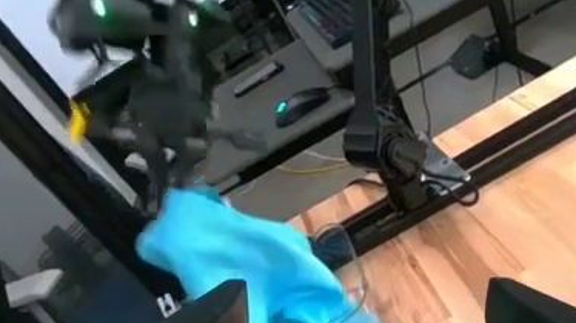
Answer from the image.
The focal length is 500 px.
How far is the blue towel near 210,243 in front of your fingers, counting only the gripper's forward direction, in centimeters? 34.3 centimeters
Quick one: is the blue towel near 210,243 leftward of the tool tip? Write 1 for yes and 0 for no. 1
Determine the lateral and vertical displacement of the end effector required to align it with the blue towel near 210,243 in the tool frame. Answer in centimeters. 12.4 centimeters to the left and 13.9 centimeters down
